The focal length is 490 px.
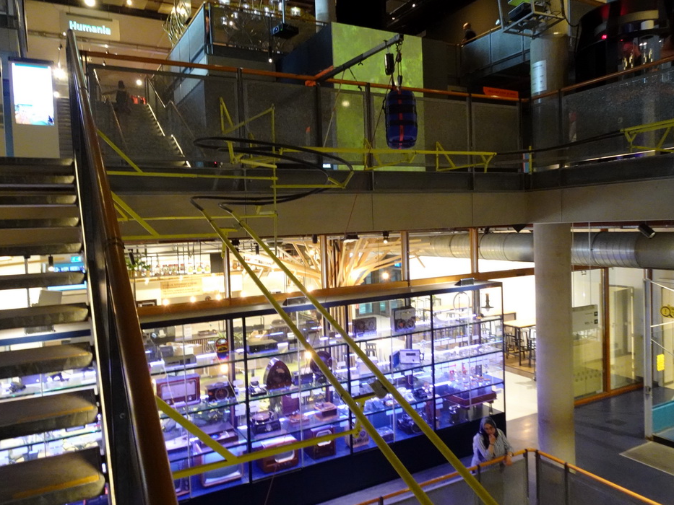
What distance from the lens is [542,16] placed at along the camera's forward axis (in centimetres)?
728

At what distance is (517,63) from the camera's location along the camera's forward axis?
33.0ft

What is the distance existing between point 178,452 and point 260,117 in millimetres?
4136

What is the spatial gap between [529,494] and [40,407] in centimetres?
609

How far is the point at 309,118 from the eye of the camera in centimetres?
557

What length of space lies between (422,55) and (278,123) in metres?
5.22

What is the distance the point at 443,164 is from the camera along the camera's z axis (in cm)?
653

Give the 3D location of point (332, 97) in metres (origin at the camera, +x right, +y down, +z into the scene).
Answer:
(-0.05, -1.79, 5.67)

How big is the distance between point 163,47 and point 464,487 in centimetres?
1402

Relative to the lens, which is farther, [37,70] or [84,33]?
[84,33]

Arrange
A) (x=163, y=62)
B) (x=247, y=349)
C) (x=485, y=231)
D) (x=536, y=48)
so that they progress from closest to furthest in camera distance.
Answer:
1. (x=163, y=62)
2. (x=247, y=349)
3. (x=536, y=48)
4. (x=485, y=231)

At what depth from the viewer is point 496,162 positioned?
6.68m

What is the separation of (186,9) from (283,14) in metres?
3.51

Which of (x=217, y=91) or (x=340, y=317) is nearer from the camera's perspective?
(x=217, y=91)

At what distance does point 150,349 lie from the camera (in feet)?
19.6

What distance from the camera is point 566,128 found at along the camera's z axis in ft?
21.6

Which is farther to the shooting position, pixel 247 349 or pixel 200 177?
pixel 247 349

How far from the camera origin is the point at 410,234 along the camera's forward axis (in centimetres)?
867

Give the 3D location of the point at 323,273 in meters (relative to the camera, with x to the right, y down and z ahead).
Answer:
(-0.21, 0.33, 7.88)

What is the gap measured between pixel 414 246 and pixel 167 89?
17.9 feet

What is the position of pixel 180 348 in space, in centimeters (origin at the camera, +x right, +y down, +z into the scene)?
(-194, 120, 615)

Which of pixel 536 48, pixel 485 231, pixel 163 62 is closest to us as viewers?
pixel 163 62

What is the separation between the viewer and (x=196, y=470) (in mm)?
2268
